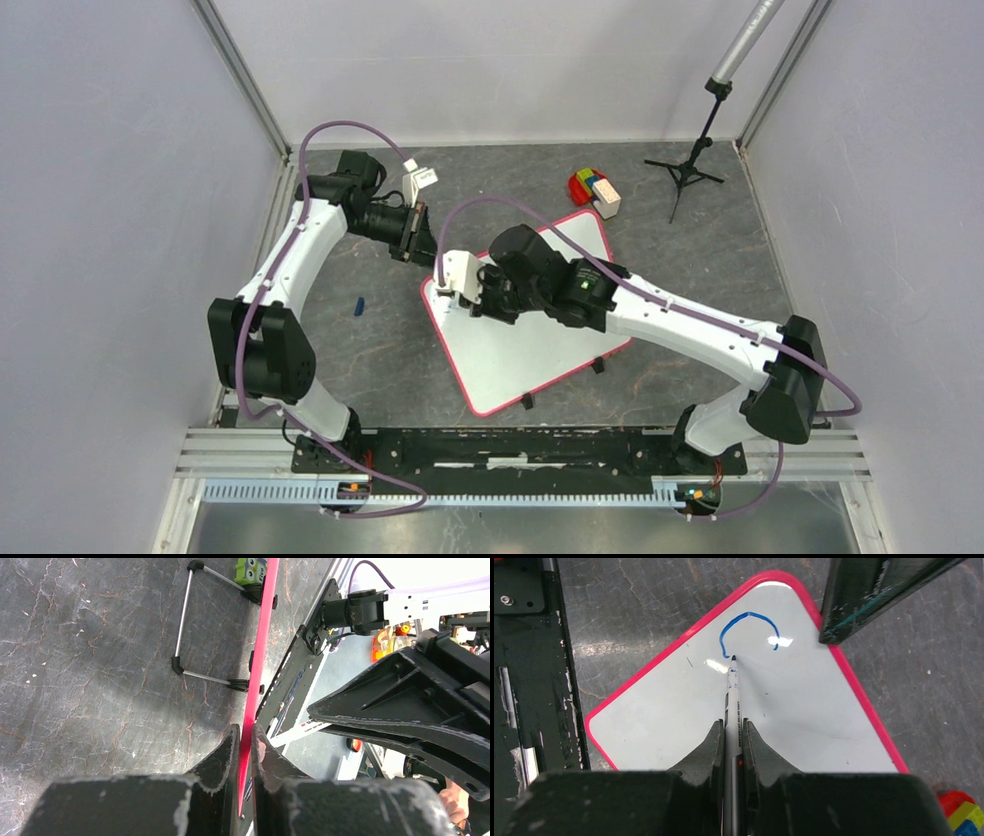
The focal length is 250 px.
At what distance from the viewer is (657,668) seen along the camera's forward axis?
0.209 metres

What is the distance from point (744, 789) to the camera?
100mm

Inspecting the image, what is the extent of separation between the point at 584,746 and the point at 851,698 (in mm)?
313

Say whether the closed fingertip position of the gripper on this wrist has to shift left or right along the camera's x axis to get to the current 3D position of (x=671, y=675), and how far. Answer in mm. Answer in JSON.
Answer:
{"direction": "left", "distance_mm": 53}

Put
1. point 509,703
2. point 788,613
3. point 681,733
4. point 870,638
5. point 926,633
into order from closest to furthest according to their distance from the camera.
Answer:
point 788,613, point 681,733, point 509,703, point 870,638, point 926,633

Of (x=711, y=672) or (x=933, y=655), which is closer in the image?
(x=711, y=672)

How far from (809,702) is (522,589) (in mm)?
343

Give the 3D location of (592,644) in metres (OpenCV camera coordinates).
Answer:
(-0.181, -0.067, 0.311)

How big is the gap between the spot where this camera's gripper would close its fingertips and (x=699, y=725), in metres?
0.072

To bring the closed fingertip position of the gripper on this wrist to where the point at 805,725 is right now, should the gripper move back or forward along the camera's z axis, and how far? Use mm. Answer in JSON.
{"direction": "forward", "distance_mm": 32}

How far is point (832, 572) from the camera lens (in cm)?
12.9

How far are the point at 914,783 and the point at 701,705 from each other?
0.180 m

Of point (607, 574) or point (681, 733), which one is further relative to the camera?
point (607, 574)

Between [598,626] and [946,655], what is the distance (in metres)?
0.564

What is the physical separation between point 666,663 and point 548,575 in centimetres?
22.7

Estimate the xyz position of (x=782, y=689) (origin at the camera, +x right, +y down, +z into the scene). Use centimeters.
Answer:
(3.2, -0.6, 17.7)

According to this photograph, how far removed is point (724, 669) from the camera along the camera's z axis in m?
0.187

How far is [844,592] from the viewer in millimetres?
132

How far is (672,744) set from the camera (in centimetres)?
23.3

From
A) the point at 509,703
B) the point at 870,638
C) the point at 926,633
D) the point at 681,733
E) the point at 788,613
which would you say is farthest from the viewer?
the point at 926,633

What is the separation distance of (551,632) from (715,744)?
30.8 cm

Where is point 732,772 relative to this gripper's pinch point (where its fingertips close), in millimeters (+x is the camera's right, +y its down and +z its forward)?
(-1, 16, -42)

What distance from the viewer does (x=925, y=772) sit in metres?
0.435

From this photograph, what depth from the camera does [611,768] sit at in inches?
12.50

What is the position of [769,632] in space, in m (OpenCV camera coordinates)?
(0.021, -0.043, 0.165)

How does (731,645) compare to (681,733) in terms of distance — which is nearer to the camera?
(731,645)

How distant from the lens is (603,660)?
1.030 ft
